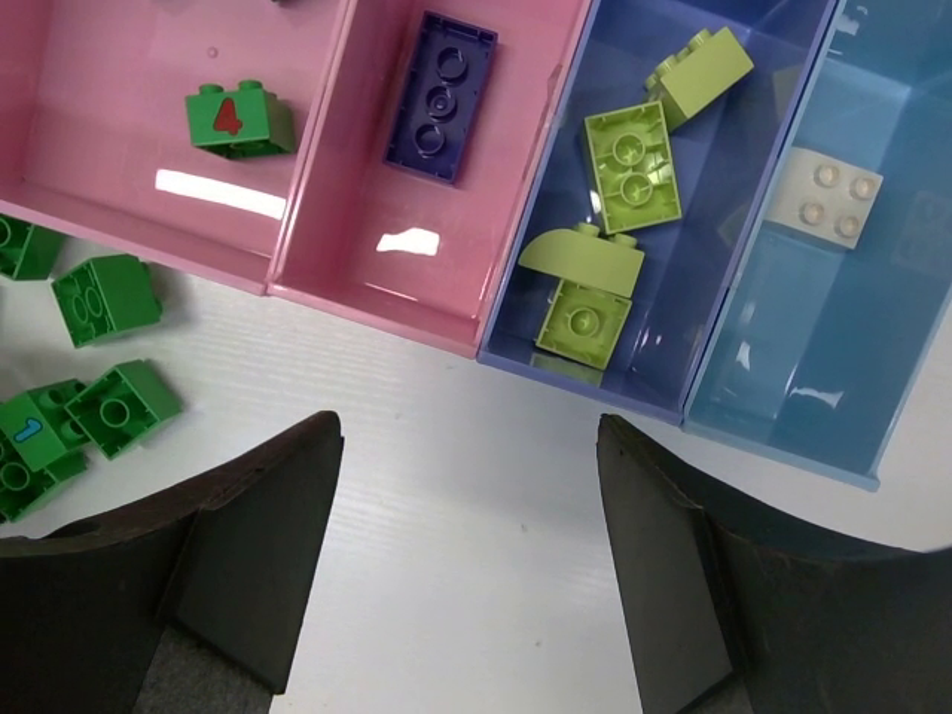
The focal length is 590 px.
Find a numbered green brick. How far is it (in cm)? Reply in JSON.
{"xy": [246, 122], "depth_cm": 22.6}
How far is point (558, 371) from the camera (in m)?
0.208
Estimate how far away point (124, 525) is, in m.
0.076
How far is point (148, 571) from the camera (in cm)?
6.6
